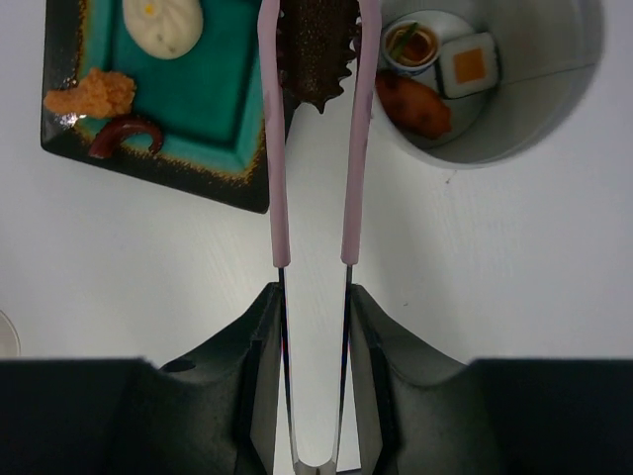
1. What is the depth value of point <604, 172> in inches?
12.8
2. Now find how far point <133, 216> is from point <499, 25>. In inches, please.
13.6
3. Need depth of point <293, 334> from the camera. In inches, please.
15.5
